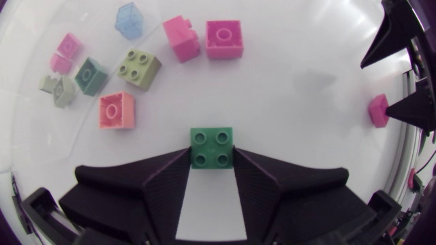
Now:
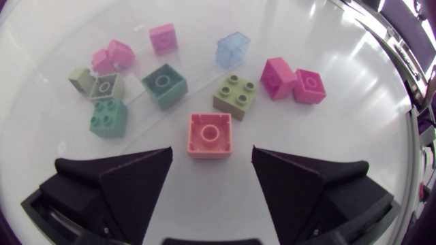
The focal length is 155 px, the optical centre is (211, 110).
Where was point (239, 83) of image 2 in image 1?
[136, 57]
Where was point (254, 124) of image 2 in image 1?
[159, 93]
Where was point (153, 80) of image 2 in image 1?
[81, 76]
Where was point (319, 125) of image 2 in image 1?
[240, 84]
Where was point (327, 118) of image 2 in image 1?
[256, 74]
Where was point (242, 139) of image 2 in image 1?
[147, 109]
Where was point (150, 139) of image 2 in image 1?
[91, 120]
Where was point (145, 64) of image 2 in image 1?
[85, 56]
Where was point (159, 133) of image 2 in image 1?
[95, 114]
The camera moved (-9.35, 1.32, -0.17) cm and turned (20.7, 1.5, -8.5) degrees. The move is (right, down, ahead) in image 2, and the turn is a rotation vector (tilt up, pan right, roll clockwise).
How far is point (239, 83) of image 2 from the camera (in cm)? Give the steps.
In image 1: (136, 57)
Lens distortion: too large to triangulate
Estimated depth ≈ 13.6 cm
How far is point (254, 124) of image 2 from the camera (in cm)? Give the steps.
In image 1: (159, 93)
Lens distortion: small
With the camera's turn undone = (159, 93) rotated by (-20.7, -1.5, 8.5) degrees = (152, 142)
Disparity in x = 152 - 254 = -102 px
Pixels from centre = 152 - 211 = -59 px
Depth = (focal length × move right - pixels from centre × move ahead) / disparity = (155 × (-9.35) - (-59) × (-0.17)) / (-102) = (-1449.25 - 10.03) / (-102) = -1459.28 / (-102) = 14.3 cm
